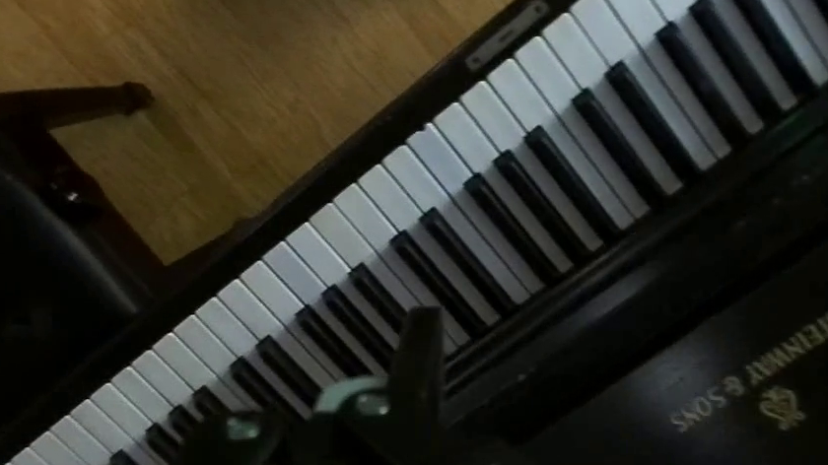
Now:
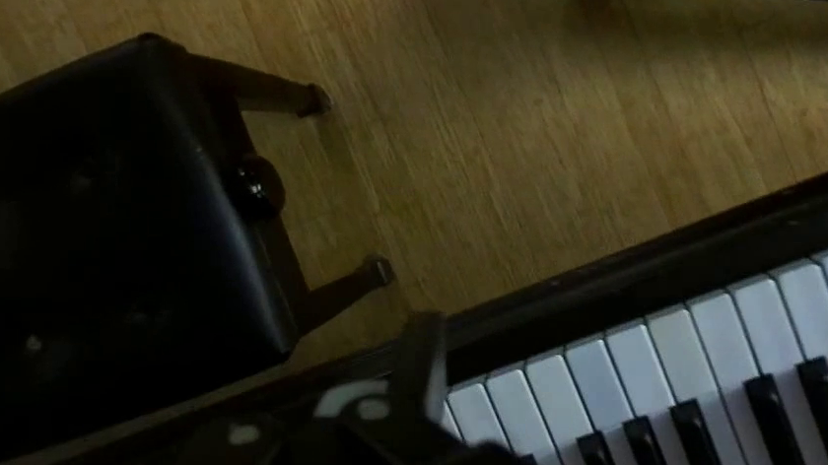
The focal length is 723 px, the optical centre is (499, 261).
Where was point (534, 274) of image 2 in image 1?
hidden
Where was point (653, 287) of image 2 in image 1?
[312, 192]
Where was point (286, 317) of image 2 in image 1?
[140, 291]
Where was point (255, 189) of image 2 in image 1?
[72, 197]
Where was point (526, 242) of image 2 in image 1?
hidden
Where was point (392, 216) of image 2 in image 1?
[243, 178]
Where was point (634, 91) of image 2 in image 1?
[413, 5]
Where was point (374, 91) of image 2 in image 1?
[187, 71]
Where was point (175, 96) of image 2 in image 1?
out of view
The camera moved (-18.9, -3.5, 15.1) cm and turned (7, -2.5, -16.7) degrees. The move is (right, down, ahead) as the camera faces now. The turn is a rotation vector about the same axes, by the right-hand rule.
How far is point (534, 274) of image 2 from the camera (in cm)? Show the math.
Same point in image 1: hidden, so can't triangulate
Depth ≈ 115.1 cm
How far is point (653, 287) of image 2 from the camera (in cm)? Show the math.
Same point in image 1: (312, 192)
Lens distortion: small
Corrected for the turn = (312, 192) rotated by (-7, 2.5, 16.7) degrees = (361, 234)
Shift in x = 361 - 653 = -292 px
Pixels from centre = 361 - 499 = -138 px
Depth = (focal length * move right - pixels from centre * move ahead) / shift = (723 * (-18.9) - (-138) * 15.1) / (-292) = (-13664.7 - (-2083.8)) / (-292) = -11580.9 / (-292) = 39.7 cm
